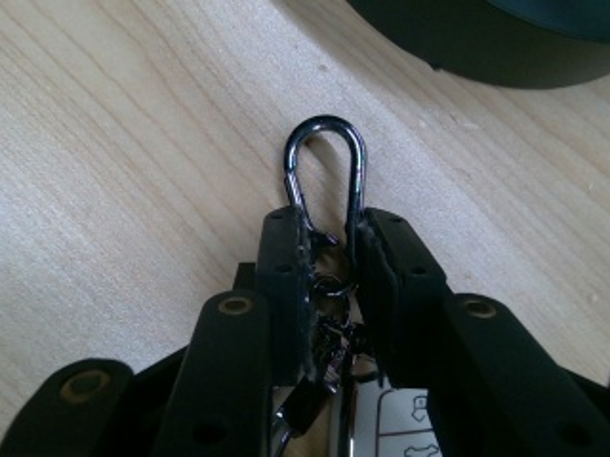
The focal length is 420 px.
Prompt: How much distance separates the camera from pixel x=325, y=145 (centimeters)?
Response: 11.4 centimeters

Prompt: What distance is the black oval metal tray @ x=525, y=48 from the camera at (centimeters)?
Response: 10.0 centimeters

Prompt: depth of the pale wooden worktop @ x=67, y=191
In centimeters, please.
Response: 10.1 centimeters

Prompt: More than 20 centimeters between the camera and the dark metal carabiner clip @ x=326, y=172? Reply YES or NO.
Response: NO

